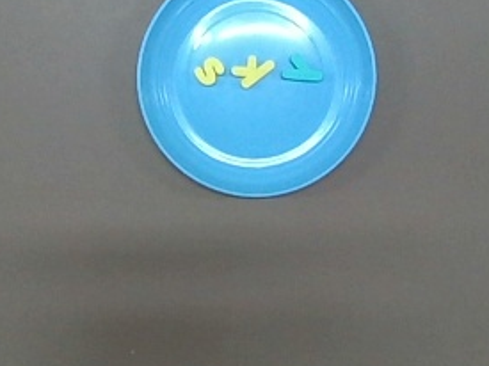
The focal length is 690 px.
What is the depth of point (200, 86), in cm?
58.8
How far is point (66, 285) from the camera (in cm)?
61.4
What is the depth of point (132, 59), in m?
0.595
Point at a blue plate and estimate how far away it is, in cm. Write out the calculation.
Location: (256, 151)
Edge pixels: (145, 41), (369, 115)
Span in pixels = √((369 - 145)² + (115 - 41)²) = 236 px
Physical span ≈ 19.7 cm
Depth = focal length · physical span / span in pixels = 690 · 19.7 / 236 = 57.6 cm
